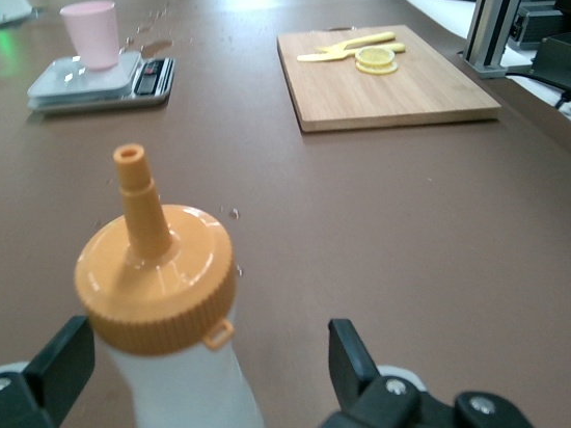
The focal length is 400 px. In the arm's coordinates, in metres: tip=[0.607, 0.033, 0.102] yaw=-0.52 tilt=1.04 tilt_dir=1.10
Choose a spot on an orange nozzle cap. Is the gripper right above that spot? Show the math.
Orange nozzle cap: at (157, 277)
Going straight down, the gripper lands at: (215, 326)
Offset right in the image: about -0.011 m
Offset up in the image: about -0.015 m, ignoring height (the point only appears above the landing spot because of the viewpoint)
Image right, in the arm's axes = (cos(yaw), sin(yaw)) = (cos(-0.52), sin(-0.52)) = (0.868, -0.497)
Image up, in the arm's axes = (-sin(yaw), cos(yaw)) = (0.497, 0.868)
Move = offset right * image right + offset up * image up = -0.011 * (0.868, -0.497) + (-0.015) * (0.497, 0.868) = (-0.017, -0.008) m
Target = tip + move = (0.607, 0.033) + (-0.017, -0.008) = (0.590, 0.025) m
Distance to move = sqrt((-0.017)^2 + (-0.008)^2) = 0.019 m
Lined up (within 0.02 m)? 0.019 < 0.02, so yes
